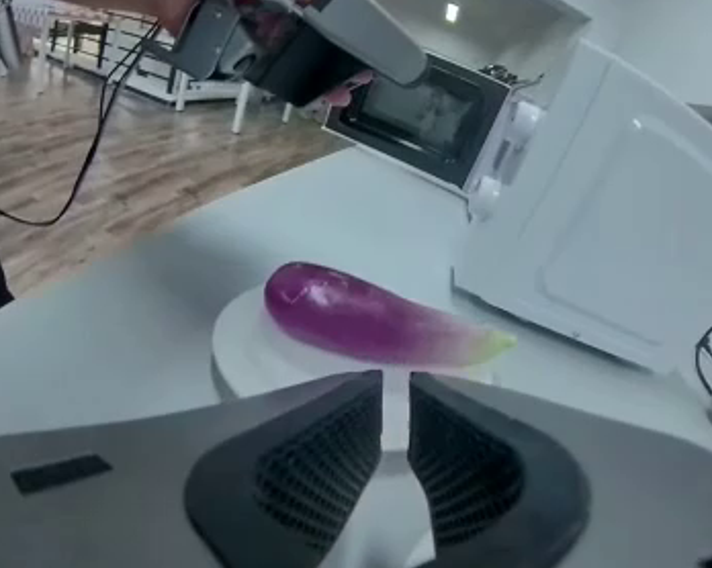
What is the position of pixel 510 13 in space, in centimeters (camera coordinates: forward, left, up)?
(287.1, -204.4, 364.4)

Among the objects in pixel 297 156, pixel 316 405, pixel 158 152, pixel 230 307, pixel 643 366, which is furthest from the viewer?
pixel 297 156

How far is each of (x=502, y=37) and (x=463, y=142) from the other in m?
4.343

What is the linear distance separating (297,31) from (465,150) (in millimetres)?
506

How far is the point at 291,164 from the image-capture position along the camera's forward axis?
247.2cm

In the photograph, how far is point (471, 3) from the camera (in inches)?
117.46

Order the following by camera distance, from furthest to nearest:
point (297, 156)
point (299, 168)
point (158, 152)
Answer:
point (297, 156) → point (158, 152) → point (299, 168)

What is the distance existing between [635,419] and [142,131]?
2.899m

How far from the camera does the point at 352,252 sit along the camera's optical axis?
0.312m

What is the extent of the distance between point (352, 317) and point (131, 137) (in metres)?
2.557

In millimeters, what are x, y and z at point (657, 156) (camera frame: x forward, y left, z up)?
(163, -238, 92)

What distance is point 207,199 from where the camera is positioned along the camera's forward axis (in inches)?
65.60

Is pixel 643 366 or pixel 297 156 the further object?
pixel 297 156

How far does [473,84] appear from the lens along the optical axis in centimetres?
49.9

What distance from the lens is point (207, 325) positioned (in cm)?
18.8

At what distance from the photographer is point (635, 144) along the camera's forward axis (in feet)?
0.542

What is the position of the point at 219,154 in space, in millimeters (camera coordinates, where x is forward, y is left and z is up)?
(2164, 1064, 950)

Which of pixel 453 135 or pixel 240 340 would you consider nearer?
pixel 240 340

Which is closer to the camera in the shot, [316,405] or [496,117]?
[316,405]

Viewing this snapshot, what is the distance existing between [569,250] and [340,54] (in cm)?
23.8

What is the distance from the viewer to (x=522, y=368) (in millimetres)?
243

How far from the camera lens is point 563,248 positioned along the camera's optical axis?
0.227 metres

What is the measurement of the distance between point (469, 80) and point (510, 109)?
102mm
